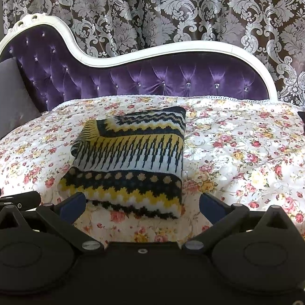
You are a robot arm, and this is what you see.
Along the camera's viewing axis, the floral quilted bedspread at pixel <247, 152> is 29.0 centimetres out.
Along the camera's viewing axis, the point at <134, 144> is 25.8 centimetres out.
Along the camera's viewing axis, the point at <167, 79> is 55.2 centimetres out.
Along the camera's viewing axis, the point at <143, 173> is 21.8 centimetres out.
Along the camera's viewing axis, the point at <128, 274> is 4.2 centimetres out.
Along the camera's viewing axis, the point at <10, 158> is 34.8 centimetres out.
